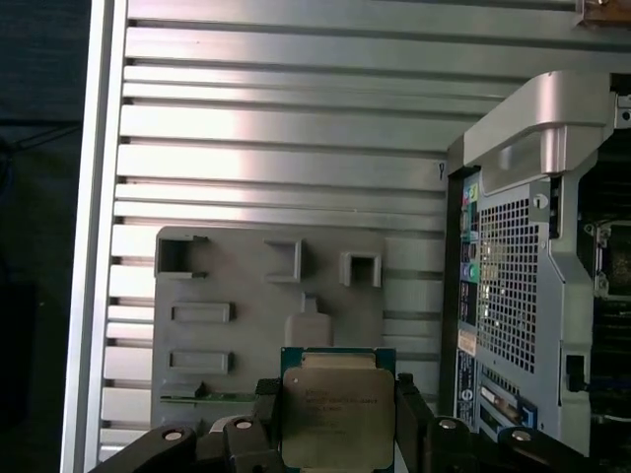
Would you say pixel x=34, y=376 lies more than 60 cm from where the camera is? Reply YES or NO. YES
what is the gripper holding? a square computer processor chip
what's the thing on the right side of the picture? it's an open computer case with a silver metal frame and a perforated panel.
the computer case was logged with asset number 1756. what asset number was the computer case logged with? the computer case was logged with asset number 1756.
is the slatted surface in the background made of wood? no, it's silvery metal
